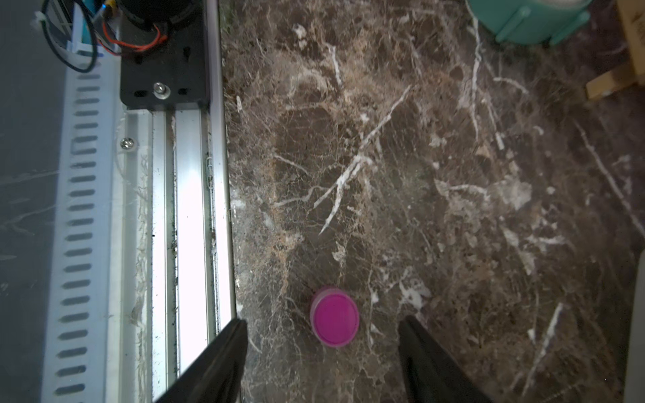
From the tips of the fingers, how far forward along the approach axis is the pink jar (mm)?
40 mm or so.
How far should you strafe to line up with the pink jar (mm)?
9 mm right to line up with the pink jar.
